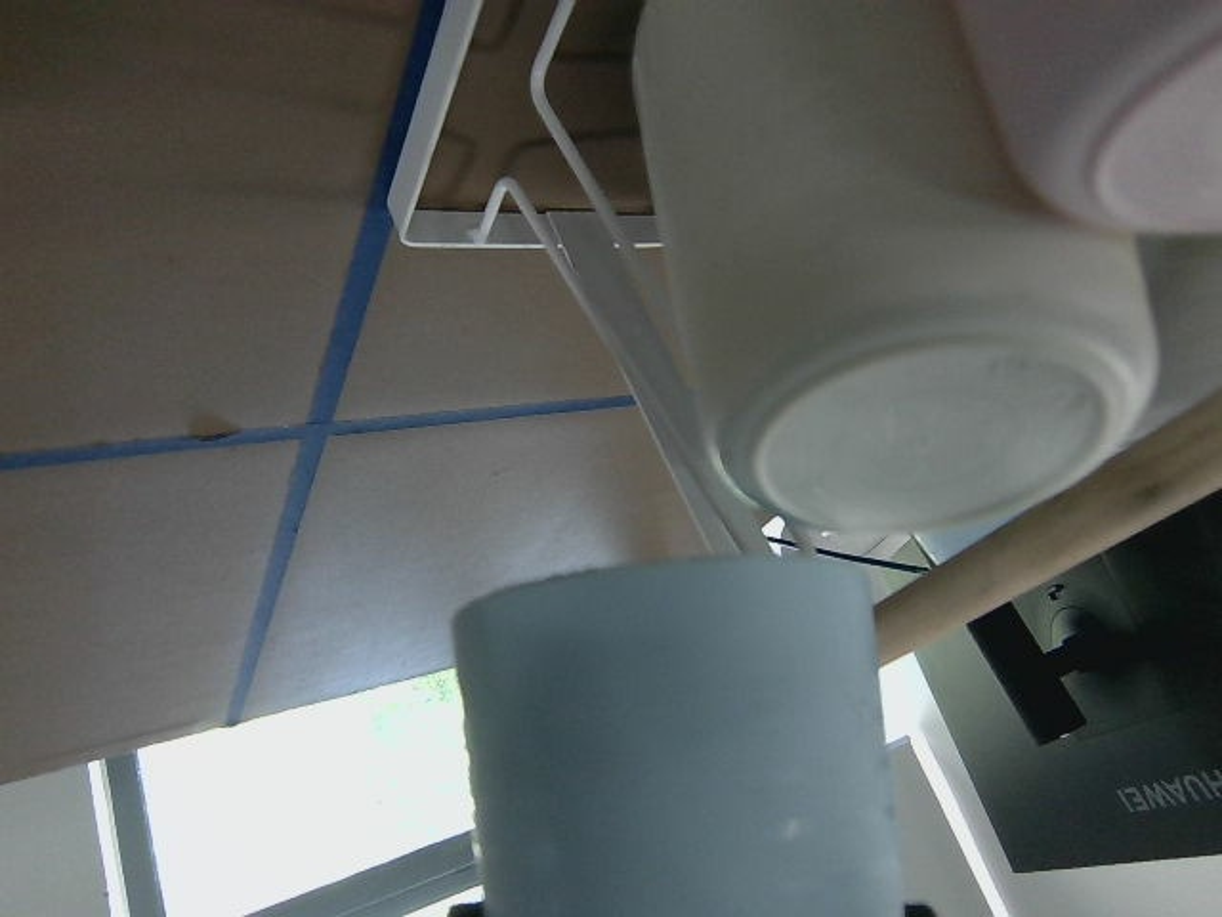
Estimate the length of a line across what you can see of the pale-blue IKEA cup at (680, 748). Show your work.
Real size ~ 5.4 cm
Opposite edges: (471, 768), (883, 729)
Size in pixels = sqrt((883 - 471)**2 + (768 - 729)**2) = 414 px
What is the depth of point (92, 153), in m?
0.214
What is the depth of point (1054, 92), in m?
0.076
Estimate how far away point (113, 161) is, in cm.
21.7
